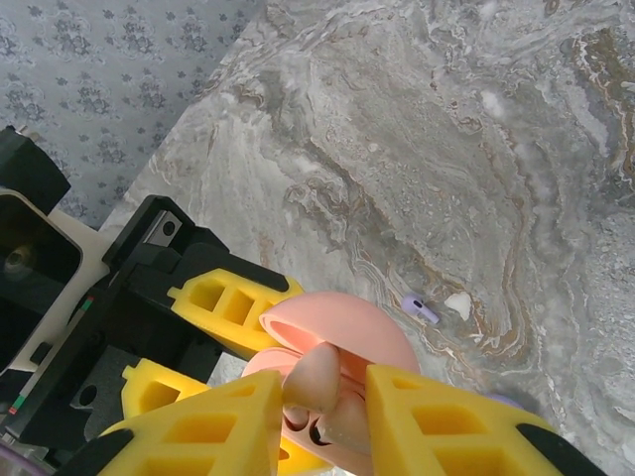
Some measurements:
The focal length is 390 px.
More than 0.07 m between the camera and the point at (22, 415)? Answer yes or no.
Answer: yes
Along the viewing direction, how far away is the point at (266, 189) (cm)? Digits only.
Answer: 45.4
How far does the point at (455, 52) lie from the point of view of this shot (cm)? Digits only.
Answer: 37.6
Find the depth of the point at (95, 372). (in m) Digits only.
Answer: 0.133
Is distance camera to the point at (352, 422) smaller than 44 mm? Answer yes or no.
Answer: no
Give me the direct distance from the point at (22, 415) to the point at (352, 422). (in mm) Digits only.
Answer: 109
